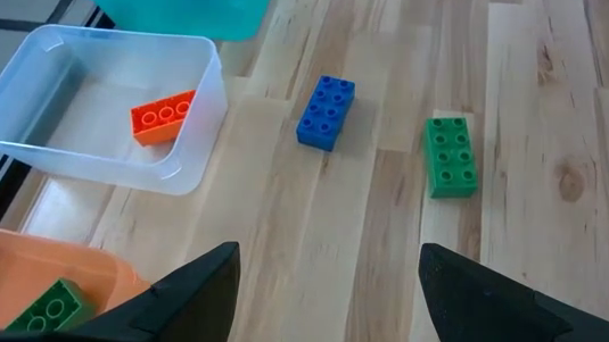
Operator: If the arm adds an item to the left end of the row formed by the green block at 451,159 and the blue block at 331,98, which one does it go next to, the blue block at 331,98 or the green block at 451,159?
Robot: The blue block.
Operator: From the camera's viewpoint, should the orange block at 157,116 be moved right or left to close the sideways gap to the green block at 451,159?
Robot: Right.
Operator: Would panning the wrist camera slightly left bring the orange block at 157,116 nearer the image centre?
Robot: Yes.
